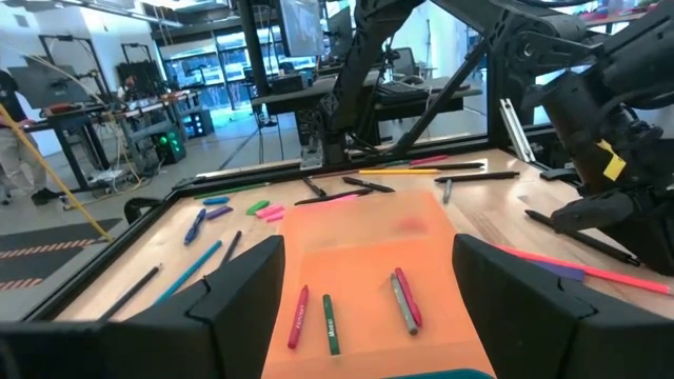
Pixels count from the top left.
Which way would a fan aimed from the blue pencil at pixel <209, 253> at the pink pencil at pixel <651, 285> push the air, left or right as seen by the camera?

right

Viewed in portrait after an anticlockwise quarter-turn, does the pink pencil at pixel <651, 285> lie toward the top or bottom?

top

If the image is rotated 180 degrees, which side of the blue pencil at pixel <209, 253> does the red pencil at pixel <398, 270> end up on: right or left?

left

